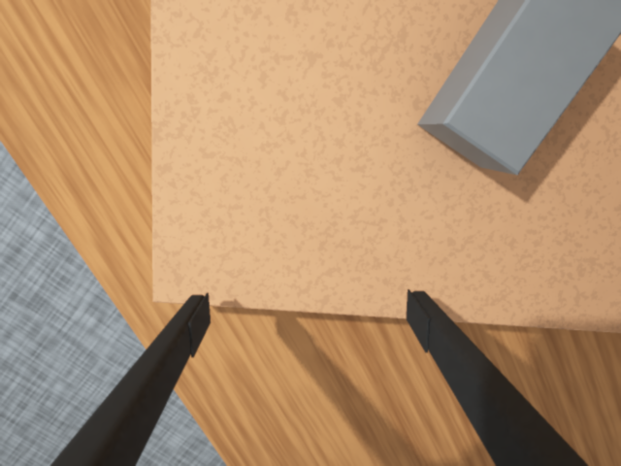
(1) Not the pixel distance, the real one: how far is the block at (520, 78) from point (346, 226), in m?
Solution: 0.079 m
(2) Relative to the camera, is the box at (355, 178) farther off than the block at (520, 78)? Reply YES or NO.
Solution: YES
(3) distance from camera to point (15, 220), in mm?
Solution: 201 mm
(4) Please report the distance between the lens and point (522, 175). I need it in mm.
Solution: 162 mm
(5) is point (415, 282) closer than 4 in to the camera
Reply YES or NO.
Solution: NO
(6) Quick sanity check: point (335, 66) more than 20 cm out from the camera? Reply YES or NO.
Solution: NO
